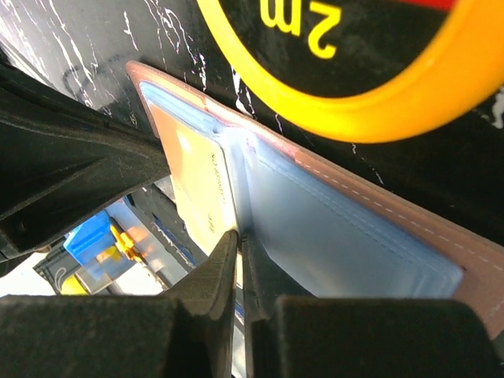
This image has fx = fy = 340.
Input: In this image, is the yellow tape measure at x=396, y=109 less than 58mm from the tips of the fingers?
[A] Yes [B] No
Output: B
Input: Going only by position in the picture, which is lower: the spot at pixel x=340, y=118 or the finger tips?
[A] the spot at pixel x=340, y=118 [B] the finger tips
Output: B
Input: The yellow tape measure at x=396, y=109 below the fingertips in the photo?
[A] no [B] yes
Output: A
